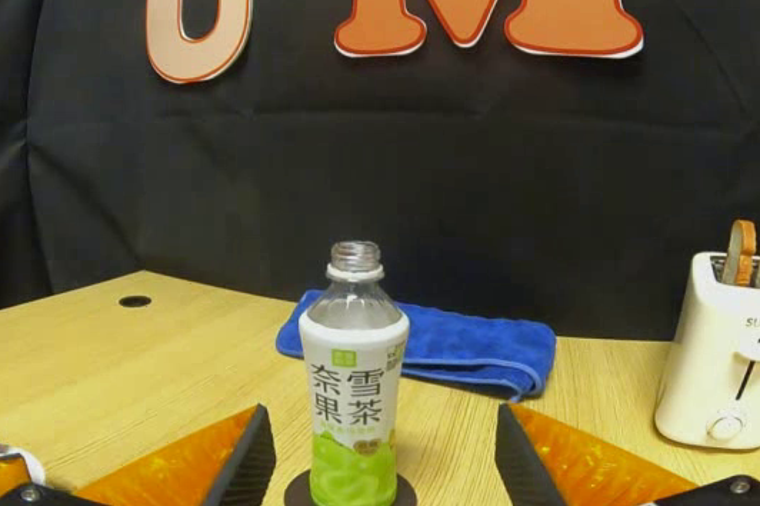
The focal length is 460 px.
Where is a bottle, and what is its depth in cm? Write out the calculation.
Pixel: (352, 326)
Edges: (307, 380), (399, 380)
Span in the image = 399 − 307 = 92 px
Physical span ≈ 4.6 cm
Distance from the camera = focal length × physical span / span in the image = 460 × 4.6 / 92 = 23.0 cm
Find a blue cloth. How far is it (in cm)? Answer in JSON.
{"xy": [485, 355], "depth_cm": 45.0}
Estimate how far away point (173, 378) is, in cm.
44.0
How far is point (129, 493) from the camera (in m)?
0.083
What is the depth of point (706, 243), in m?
0.456
